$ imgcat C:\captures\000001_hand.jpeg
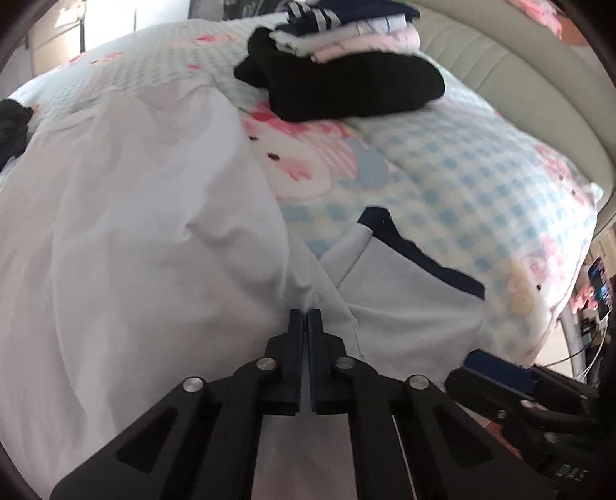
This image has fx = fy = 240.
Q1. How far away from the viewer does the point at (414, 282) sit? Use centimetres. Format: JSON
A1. {"estimate_cm": 13.2}

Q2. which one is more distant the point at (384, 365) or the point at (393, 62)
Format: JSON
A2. {"estimate": "point at (393, 62)"}

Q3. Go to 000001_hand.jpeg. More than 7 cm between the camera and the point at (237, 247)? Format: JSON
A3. {"estimate": true}

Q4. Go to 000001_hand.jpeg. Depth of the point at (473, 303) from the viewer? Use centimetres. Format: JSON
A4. {"estimate_cm": 12.2}

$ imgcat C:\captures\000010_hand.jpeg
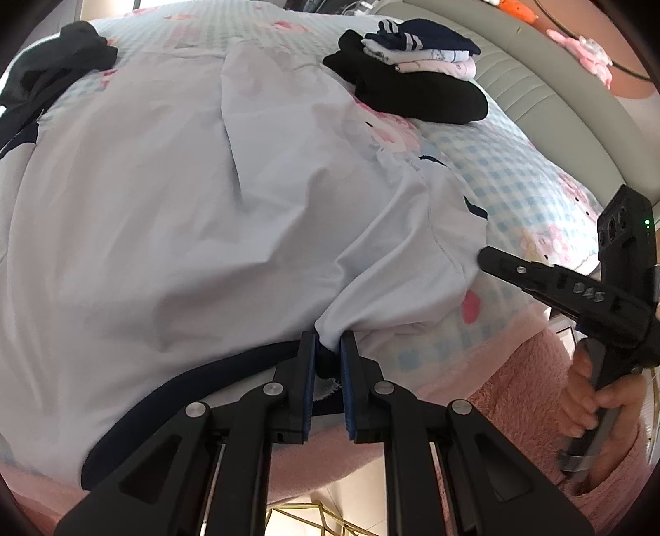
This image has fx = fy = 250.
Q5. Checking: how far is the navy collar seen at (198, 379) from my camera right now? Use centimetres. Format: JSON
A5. {"estimate_cm": 9.4}

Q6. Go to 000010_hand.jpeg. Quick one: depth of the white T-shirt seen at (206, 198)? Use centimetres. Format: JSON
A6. {"estimate_cm": 12.5}

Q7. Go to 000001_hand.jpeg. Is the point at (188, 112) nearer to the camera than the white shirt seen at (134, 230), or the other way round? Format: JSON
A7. {"estimate": "white shirt seen at (134, 230)"}

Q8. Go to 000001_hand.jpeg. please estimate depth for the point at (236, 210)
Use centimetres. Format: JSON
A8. {"estimate_cm": 12.9}

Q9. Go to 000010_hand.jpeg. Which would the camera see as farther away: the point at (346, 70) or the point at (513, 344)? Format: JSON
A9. {"estimate": "point at (346, 70)"}

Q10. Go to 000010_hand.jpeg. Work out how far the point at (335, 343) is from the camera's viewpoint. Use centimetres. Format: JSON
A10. {"estimate_cm": 11.9}

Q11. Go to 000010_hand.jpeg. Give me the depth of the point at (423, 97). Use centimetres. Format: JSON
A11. {"estimate_cm": 33.1}

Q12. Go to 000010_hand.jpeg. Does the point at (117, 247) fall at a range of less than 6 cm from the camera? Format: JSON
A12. {"estimate": false}

